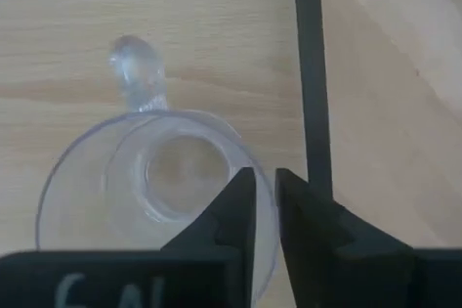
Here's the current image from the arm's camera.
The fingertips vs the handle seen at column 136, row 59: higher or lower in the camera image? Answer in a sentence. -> In the camera image, the fingertips appear lower than the handle seen at column 136, row 59.
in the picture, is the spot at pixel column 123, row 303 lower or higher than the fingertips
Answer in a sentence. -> In the picture, the spot at pixel column 123, row 303 appears lower than the fingertips.
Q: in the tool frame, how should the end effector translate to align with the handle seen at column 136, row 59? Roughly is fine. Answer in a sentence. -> Centering the claw on the handle seen at column 136, row 59 means moving it 0.07 m left and 0.03 m up.
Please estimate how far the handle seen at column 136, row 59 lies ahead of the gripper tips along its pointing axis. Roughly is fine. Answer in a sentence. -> Along the tool axis, the handle seen at column 136, row 59 sits beyond the tool tip by 0.08 m.
